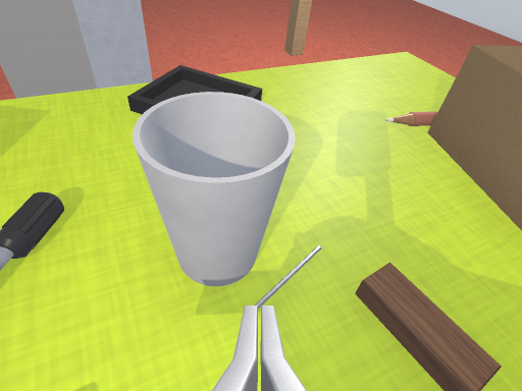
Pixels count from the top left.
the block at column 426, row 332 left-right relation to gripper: right
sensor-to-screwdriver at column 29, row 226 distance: 19.2 cm
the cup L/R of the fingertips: left
